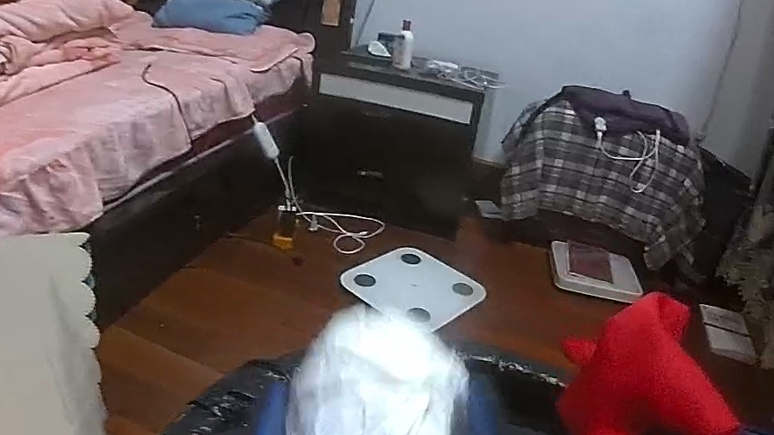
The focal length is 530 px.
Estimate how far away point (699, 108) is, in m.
1.470
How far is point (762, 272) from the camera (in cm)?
117.5
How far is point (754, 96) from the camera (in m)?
1.363
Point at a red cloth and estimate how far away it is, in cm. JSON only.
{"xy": [640, 389], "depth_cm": 16.0}
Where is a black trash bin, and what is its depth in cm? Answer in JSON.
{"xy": [202, 414], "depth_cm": 25.3}
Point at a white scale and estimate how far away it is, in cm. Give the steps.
Position in the image: (413, 283)
Edge pixels: (359, 265), (473, 308)
Size in pixels = sqrt((473 - 359)^2 + (308 - 265)^2) = 122 px
Actual size: about 31.5 cm
Depth = focal length * actual size / size in pixels = 530 * 31.5 / 122 = 136.8 cm
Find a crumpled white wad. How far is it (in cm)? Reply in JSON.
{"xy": [374, 424], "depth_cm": 10.5}
